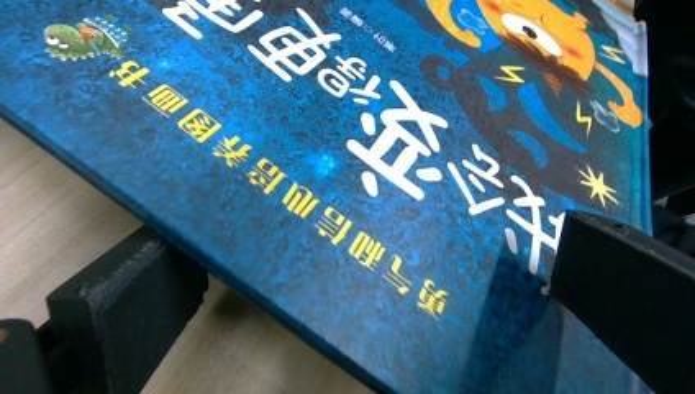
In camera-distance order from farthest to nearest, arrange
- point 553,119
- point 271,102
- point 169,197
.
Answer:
1. point 553,119
2. point 271,102
3. point 169,197

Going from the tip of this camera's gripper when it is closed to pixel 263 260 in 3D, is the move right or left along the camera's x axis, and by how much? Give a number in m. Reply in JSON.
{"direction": "left", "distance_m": 0.026}

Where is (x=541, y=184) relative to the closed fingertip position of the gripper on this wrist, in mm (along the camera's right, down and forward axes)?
(53, -11, 0)

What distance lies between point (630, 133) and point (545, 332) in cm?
13.0

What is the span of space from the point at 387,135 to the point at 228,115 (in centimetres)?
4.2

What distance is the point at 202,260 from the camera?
0.07m

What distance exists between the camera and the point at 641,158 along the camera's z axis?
156mm

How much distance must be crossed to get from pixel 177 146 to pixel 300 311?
0.04 meters

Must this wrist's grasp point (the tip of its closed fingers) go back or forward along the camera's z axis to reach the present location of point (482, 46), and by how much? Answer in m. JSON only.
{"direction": "forward", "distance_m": 0.040}

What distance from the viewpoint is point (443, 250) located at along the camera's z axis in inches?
3.42

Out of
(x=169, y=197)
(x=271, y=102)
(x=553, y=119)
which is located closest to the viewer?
(x=169, y=197)

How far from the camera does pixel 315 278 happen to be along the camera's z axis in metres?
0.07

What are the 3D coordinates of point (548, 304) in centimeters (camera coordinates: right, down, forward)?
(5.1, 2.7, 9.1)

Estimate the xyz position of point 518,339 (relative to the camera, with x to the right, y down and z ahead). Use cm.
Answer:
(4.0, 3.3, 8.3)

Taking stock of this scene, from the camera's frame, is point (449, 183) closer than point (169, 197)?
No

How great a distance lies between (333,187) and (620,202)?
0.11 m

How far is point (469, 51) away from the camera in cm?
14.7

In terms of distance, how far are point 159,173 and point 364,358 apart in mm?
54

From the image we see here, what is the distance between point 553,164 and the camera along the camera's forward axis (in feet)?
0.40

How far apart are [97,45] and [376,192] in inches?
2.83

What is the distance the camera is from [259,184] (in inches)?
3.05

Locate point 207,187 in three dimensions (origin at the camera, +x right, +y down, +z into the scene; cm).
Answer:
(-2.9, -0.2, 7.3)

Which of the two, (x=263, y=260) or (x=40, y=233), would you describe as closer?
(x=263, y=260)

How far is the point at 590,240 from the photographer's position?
77mm

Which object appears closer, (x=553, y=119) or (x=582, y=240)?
(x=582, y=240)

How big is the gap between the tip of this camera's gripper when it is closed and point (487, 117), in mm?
53

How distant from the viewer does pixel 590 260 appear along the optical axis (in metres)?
0.08
